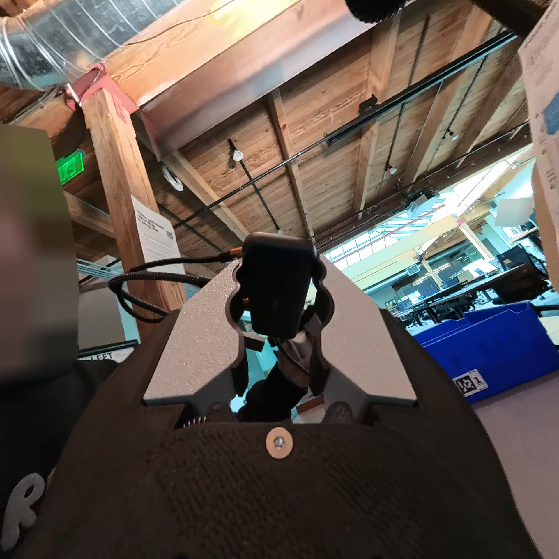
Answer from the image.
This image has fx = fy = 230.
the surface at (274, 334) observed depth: 6.3 in
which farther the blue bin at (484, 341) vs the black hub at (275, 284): The blue bin
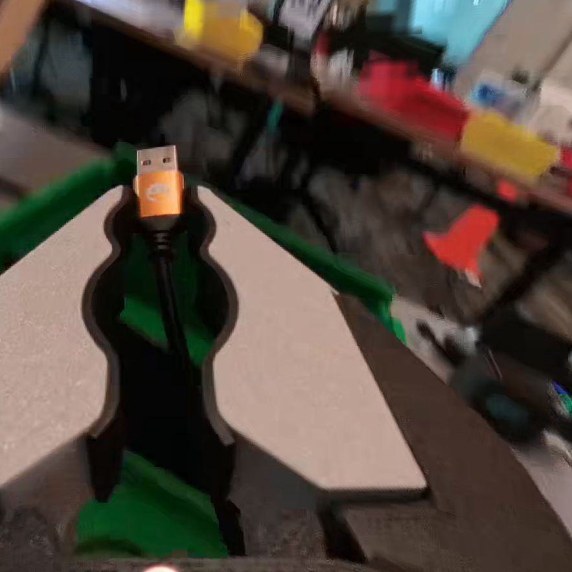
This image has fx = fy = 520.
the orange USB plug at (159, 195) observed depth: 5.2 in
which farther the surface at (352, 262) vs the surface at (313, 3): The surface at (352, 262)
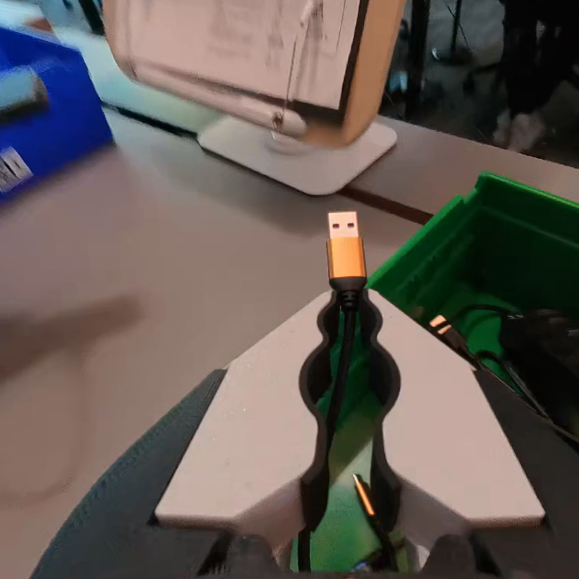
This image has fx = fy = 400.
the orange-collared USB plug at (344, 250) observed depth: 6.1 in
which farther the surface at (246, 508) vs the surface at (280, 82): The surface at (280, 82)
